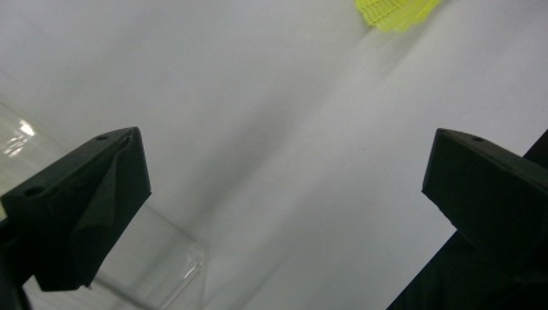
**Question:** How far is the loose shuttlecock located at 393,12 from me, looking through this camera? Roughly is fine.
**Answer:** Close to 23 cm.

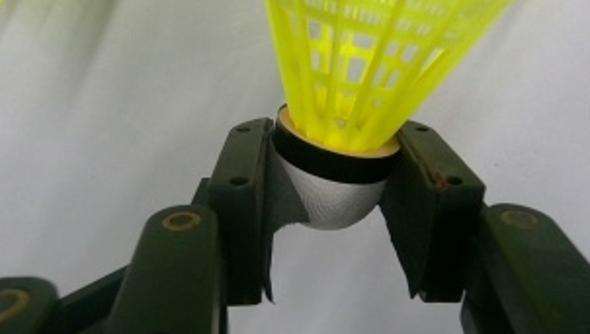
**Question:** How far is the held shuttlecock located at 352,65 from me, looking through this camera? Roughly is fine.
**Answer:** Close to 8 cm.

